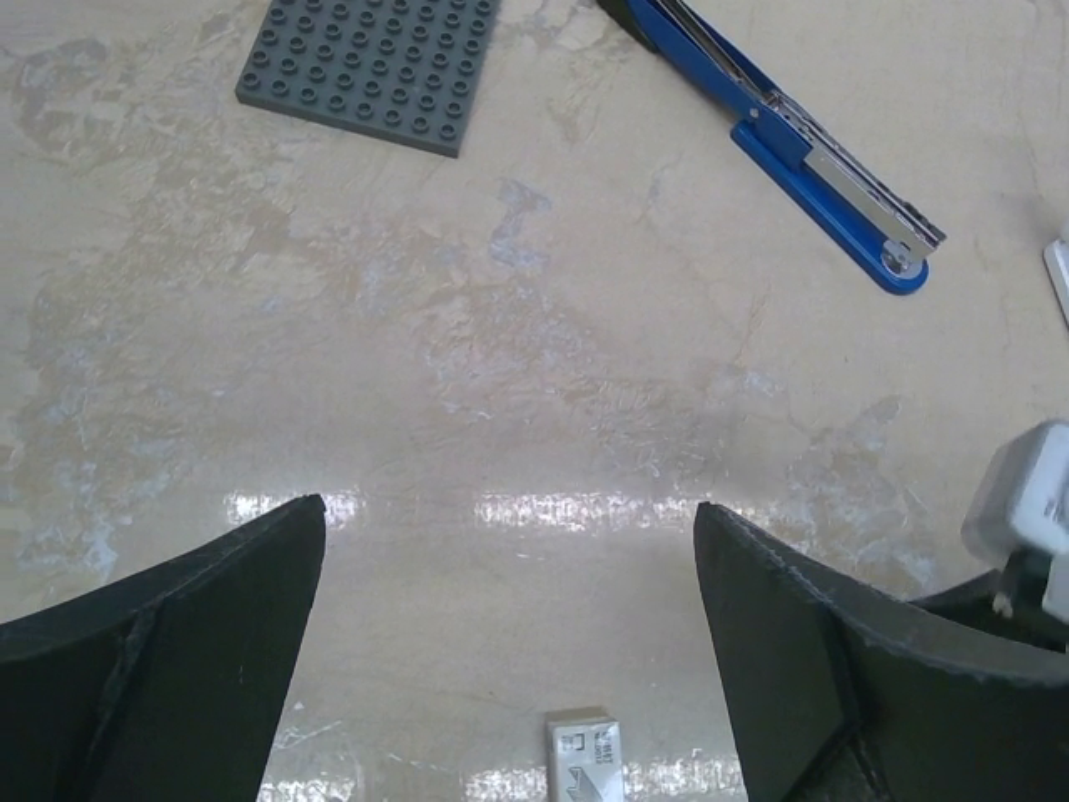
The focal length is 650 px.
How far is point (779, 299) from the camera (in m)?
0.388
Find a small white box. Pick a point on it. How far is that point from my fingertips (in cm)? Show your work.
Where the fingertips would meet: at (509, 514), depth ≈ 14.8 cm
Small white box: at (585, 736), depth ≈ 29.1 cm
Forward = object depth − fingertip depth = 29.1 − 14.8 = 14.3 cm
Right of the fingertips ≈ 2.6 cm
Down from the fingertips ≈ 12.3 cm
Straight-line distance = √(forward² + right² + down²) = √(14.3² + 2.6² + 12.3²) = 19.0 cm
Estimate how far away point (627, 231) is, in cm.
38.3
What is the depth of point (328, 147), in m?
0.368
